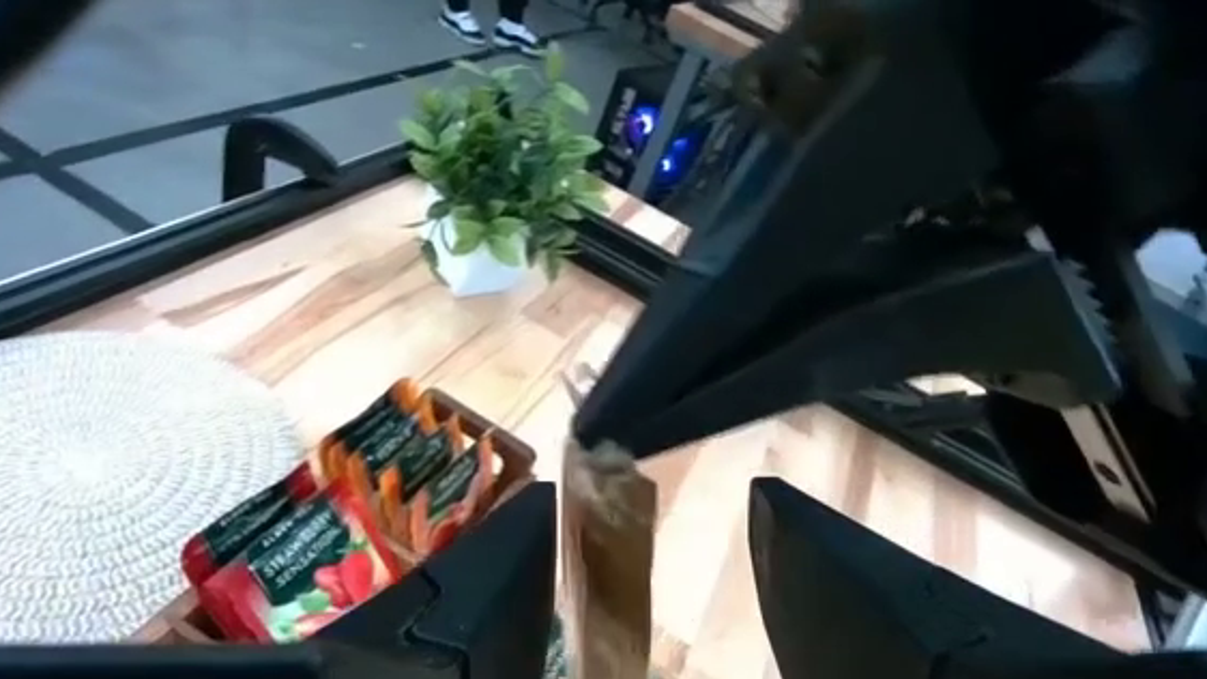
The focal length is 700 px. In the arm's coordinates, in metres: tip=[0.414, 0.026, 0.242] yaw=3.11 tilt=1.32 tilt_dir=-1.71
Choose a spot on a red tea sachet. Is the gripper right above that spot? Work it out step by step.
Red tea sachet: pixel (211, 549)
Spot straight below the gripper: below the picture
Offset right in the picture ≈ -0.102 m
Offset up in the picture ≈ 0.101 m
Picture right, in the arm's axes = (cos(yaw), sin(yaw)) = (cos(3.11), sin(3.11)) = (-1.000, 0.032)
Picture up, in the arm's axes = (-sin(yaw), cos(yaw)) = (-0.032, -1.000)
Move = offset right · picture right + offset up · picture up = -0.102 · (-1.000, 0.032) + 0.101 · (-0.032, -1.000) = (0.099, -0.104) m
Goal = tip + move = (0.414, 0.026) + (0.099, -0.104) = (0.513, -0.078) m
Length of the move = √(0.099² + (-0.104)²) = 0.144 m
Lined up (within 0.02 m)? 0.144 ≥ 0.02, so no
